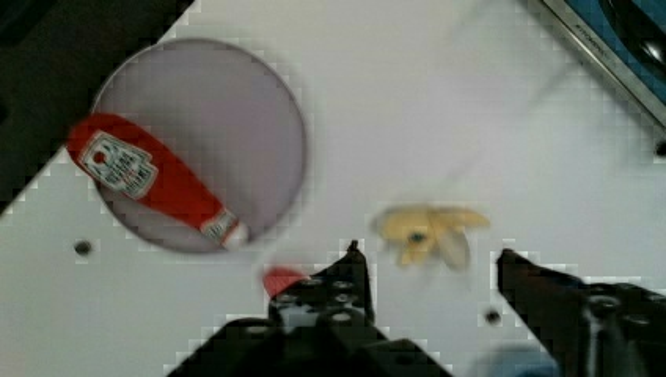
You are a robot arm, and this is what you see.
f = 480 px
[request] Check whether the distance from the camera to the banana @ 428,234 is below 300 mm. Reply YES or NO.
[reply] NO
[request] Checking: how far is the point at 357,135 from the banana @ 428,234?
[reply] 141 mm
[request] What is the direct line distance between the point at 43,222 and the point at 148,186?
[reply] 149 mm
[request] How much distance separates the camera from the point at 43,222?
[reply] 545 mm
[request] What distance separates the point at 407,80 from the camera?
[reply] 555 mm
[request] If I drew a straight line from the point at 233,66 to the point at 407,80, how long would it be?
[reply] 196 mm
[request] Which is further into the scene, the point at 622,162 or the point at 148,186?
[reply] the point at 622,162
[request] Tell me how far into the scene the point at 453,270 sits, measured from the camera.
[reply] 572 mm
